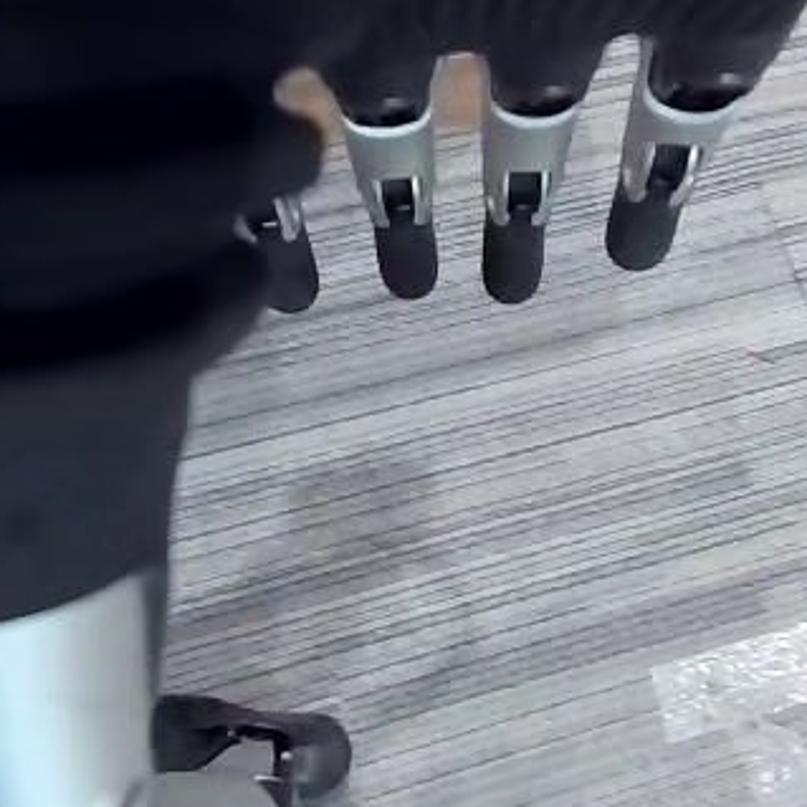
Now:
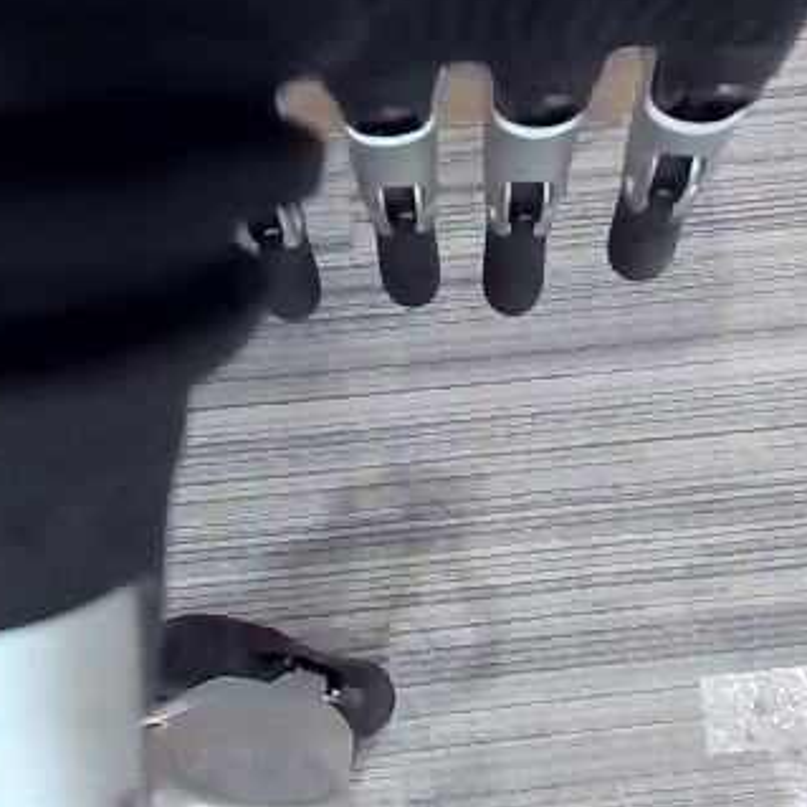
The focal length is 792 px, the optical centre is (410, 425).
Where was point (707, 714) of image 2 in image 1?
[662, 703]
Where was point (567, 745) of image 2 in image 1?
[532, 759]
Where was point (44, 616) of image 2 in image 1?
on the gripper
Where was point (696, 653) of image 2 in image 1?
[644, 645]
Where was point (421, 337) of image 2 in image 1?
[328, 368]
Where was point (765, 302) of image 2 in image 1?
[659, 286]
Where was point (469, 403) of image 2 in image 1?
[384, 430]
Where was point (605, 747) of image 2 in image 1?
[570, 755]
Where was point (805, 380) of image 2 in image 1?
[708, 358]
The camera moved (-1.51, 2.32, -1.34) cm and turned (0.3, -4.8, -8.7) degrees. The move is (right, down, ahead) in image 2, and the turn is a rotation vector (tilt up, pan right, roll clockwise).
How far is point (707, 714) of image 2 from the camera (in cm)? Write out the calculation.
Match in image 1: (662, 703)
Lens distortion: small
Without the rotation = (662, 703) rotated by (-0.3, 4.8, 8.7) degrees = (690, 757)
Disparity in y = 757 - 714 = 43 px
Pixels from centre = 757 - 425 = 332 px
Depth = (focal length * move down - pixels from centre * move ahead) / disparity = (792 * 2.32 - 332 * (-1.34)) / 43 = (1837.44 - (-444.88)) / 43 = 2282.32 / 43 = 53.1 cm
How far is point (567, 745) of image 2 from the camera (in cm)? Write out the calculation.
Match in image 1: (532, 759)
Lens distortion: small
Without the rotation = (532, 759) rotated by (-0.3, 4.8, 8.7) degrees = (548, 789)
Disparity in y = 789 - 745 = 44 px
Pixels from centre = 789 - 425 = 364 px
Depth = (focal length * move down - pixels from centre * move ahead) / disparity = (792 * 2.32 - 364 * (-1.34)) / 44 = (1837.44 - (-487.76)) / 44 = 2325.2 / 44 = 52.8 cm
